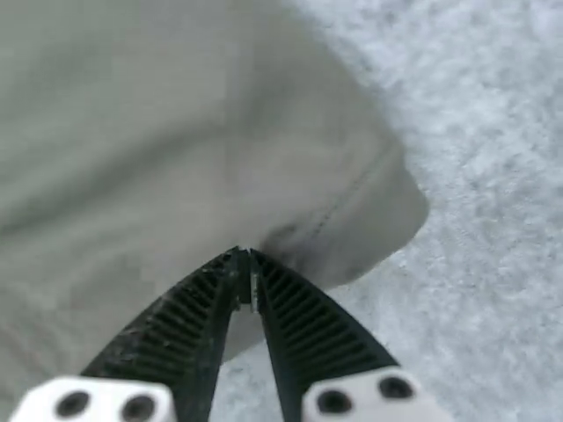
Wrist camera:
Please determine how far apart the surface at 429,110 and the surface at 390,329 are. In centimetres, please. Round it.
=> Around 9 centimetres
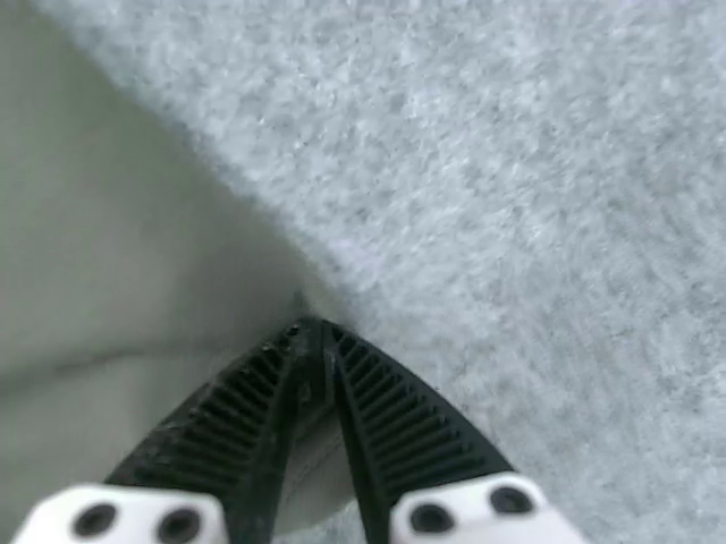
Please determine how far apart the surface at 279,408 and the surface at 614,184 are. In centimetres, please. Round it.
=> Around 10 centimetres
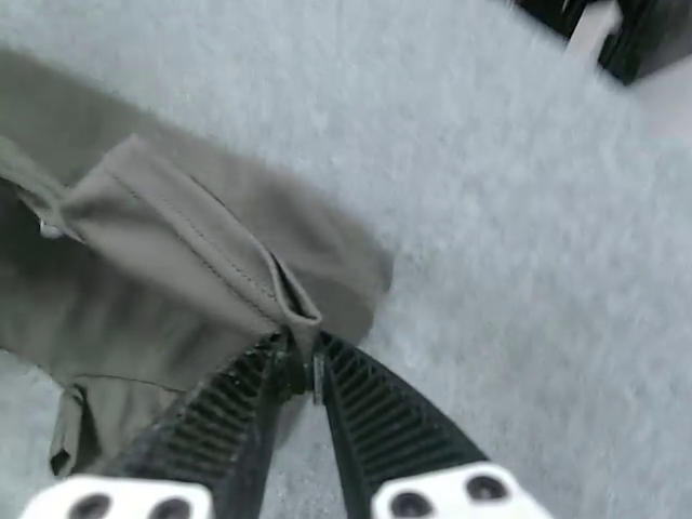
Please determine how far apart the surface at 93,318 and the surface at 324,110 are. In centimetres, please. Round it.
=> Around 19 centimetres
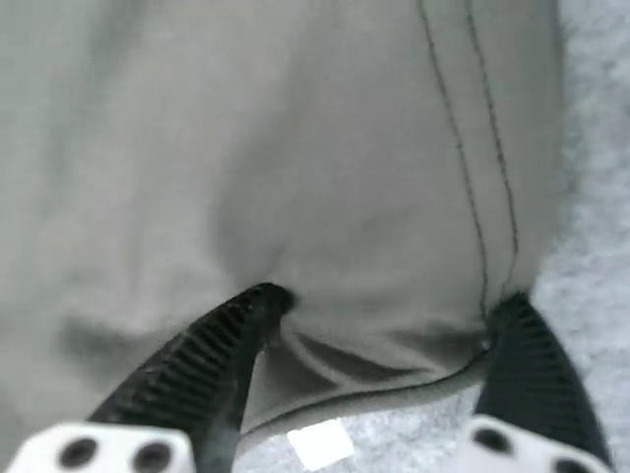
Please determine how far apart the surface at 334,427 and the surface at 414,145 are. In centimetres, please. Round it.
=> Around 9 centimetres
